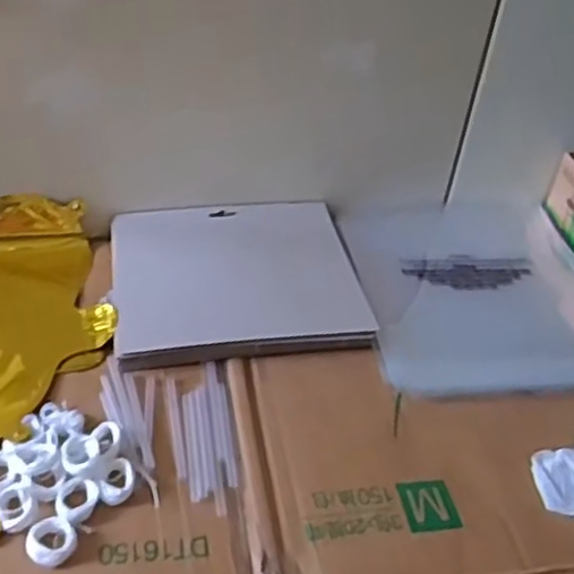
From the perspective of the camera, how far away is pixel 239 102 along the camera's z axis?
692mm

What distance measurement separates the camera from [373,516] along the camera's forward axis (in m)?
0.490

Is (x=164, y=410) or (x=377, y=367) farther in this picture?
(x=377, y=367)

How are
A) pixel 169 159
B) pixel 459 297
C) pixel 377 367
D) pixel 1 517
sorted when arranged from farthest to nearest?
pixel 169 159
pixel 459 297
pixel 377 367
pixel 1 517

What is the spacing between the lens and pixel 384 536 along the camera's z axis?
48.3 cm

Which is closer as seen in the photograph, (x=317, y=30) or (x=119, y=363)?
(x=119, y=363)

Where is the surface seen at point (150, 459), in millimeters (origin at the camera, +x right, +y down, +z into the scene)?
(-90, 109, 496)

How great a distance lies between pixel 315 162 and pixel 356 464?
304 millimetres

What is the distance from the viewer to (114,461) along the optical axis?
1.601ft

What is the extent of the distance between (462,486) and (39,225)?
0.393 m

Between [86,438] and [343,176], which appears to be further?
[343,176]

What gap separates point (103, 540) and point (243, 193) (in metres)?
0.364

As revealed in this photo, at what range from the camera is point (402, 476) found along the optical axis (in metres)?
0.516

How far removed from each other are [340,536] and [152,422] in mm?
142

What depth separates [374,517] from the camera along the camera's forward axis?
49.0cm

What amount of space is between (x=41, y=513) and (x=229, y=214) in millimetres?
308

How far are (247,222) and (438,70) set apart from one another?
0.220 m

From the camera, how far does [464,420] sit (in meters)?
0.550

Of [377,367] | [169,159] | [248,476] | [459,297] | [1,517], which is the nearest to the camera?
[1,517]

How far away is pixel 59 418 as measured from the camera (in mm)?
508

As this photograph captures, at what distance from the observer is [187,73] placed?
68.8 cm

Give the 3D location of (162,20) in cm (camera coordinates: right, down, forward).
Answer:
(-11.8, -25.2, 66.8)

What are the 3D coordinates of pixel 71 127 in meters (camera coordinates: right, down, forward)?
(-0.212, -0.157, 0.703)
